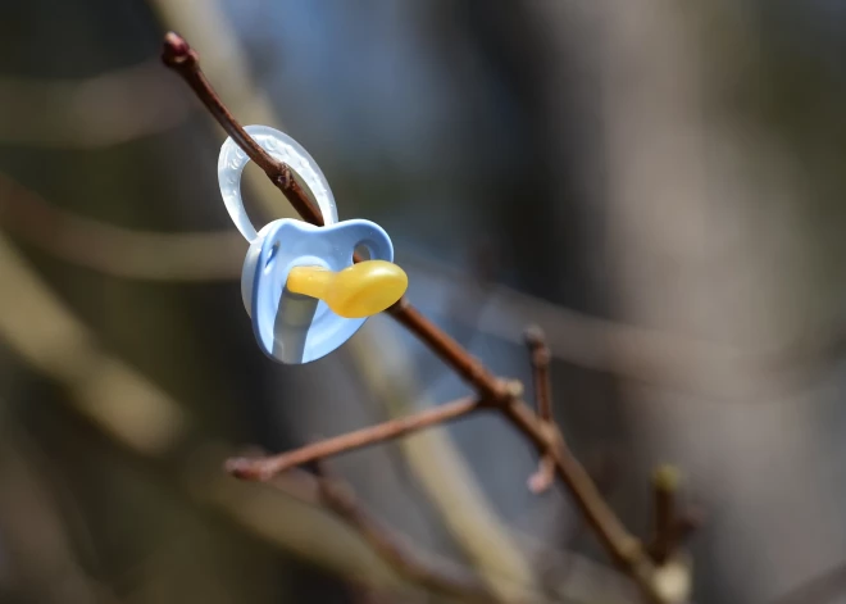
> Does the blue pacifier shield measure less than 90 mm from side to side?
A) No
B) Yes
B
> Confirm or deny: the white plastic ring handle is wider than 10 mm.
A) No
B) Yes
B
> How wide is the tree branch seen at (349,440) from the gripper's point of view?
5 mm.
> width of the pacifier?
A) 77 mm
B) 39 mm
B
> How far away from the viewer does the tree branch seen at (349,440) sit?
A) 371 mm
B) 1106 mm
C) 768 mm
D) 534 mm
A
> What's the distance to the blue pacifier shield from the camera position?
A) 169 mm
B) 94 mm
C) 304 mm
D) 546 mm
C
